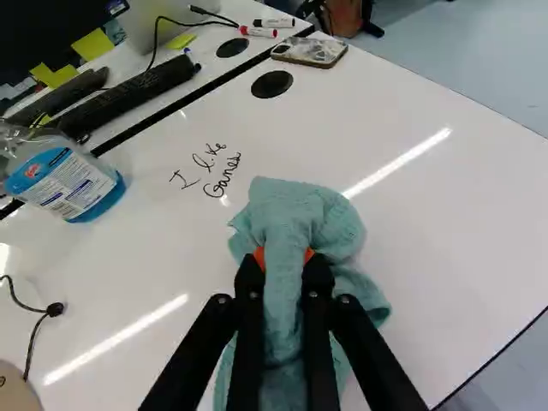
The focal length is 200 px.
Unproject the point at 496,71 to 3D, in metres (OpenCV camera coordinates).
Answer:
(1.469, -0.968, 1.335)

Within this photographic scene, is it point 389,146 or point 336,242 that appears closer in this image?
point 336,242

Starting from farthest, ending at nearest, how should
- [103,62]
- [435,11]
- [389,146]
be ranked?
[435,11] > [103,62] > [389,146]

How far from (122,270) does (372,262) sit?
0.323 metres

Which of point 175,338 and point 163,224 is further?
point 163,224

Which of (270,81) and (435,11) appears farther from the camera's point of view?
(435,11)

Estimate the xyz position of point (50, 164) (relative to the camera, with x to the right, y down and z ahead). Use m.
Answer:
(-0.309, -0.064, 0.265)

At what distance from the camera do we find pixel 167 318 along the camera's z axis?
9.30 inches

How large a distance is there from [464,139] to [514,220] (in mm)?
122

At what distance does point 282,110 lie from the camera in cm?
37.4

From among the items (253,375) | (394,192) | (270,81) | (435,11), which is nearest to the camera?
(253,375)

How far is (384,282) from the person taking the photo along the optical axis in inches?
8.27

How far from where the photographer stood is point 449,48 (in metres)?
1.533

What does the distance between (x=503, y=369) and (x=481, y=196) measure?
91.5cm

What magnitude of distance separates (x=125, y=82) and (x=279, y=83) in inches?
15.68

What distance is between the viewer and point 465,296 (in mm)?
190

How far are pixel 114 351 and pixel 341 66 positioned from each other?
1.860 feet

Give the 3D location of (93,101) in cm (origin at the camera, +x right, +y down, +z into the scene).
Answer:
(-45.3, -26.9, 48.2)

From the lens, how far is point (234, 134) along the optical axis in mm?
373

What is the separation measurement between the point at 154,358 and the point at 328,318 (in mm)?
214

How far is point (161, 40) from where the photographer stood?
62.7 cm

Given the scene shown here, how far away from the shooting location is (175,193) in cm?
33.2

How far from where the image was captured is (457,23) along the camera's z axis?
165.6 centimetres
